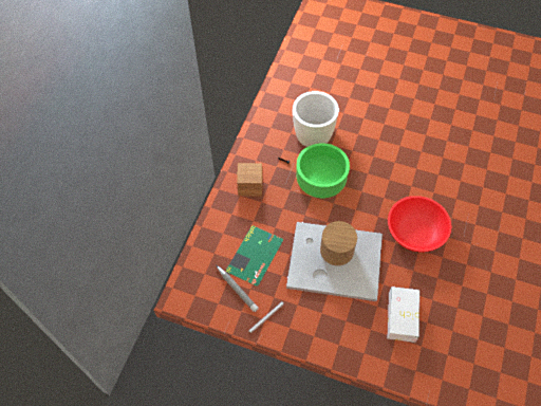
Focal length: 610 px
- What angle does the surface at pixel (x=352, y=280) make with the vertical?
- 90 degrees
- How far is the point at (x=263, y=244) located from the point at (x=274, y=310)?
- 106 mm
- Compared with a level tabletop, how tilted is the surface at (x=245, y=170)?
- 0 degrees
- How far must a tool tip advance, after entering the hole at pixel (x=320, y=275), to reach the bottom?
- 4 mm
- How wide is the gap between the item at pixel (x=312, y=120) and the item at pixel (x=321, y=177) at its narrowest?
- 11 mm
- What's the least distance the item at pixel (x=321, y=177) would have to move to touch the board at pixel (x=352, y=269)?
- 52 mm
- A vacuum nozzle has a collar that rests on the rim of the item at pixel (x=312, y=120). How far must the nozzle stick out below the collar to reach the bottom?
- 61 mm
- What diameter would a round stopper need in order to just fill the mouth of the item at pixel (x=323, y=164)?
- 73 mm
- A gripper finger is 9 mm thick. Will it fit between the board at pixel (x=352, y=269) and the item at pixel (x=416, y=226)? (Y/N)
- Y
